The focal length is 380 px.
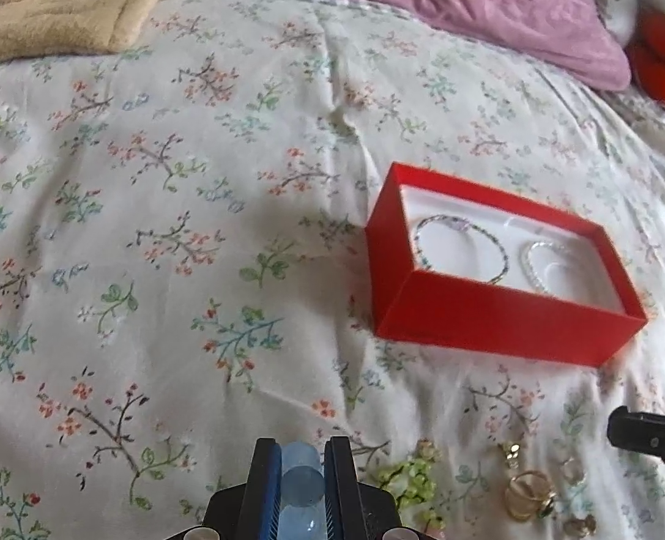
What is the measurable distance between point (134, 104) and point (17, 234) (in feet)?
0.55

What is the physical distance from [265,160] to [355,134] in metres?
0.09

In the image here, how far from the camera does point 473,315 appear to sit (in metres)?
0.24

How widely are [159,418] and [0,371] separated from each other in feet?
0.32

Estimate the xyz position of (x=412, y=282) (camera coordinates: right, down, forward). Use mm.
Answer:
(40, 6, 221)

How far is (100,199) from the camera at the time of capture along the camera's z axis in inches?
10.68

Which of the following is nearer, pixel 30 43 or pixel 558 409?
pixel 558 409

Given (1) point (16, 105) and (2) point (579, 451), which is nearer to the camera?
(2) point (579, 451)

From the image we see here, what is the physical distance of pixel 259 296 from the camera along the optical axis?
0.799 ft

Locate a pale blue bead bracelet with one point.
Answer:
[301,481]

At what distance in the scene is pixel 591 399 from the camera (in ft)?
0.85

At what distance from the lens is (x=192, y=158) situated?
0.31m

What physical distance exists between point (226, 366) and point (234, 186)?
138 mm

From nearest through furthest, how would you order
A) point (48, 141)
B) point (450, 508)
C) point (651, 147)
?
point (450, 508), point (48, 141), point (651, 147)

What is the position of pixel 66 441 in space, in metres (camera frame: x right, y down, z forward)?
(-0.123, 0.077, 0.169)

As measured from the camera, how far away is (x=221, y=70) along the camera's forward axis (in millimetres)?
378

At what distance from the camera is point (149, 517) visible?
15.7 cm

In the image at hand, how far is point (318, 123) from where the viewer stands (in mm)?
379

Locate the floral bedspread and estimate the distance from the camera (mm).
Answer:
[93, 282], 230 mm
